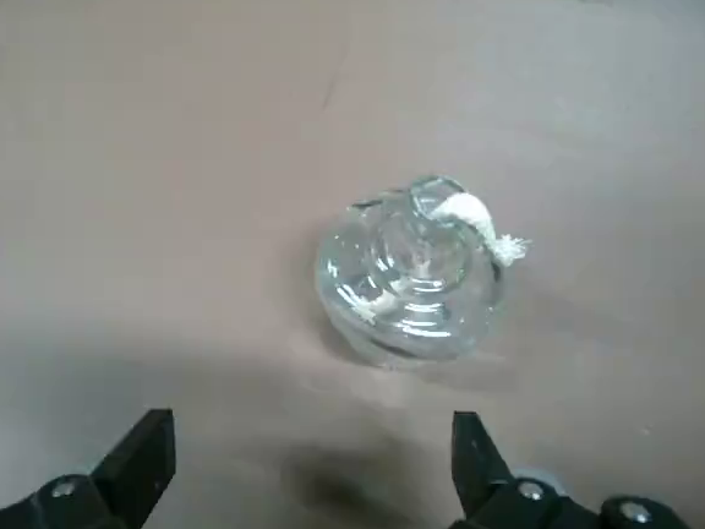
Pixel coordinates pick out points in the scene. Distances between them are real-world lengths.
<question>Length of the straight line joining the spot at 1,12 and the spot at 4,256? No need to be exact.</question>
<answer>198 millimetres.</answer>
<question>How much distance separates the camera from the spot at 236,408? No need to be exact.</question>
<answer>207 millimetres.</answer>
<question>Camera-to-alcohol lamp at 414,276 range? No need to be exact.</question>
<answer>206 millimetres.</answer>
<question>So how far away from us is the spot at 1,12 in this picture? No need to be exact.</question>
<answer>316 millimetres.</answer>
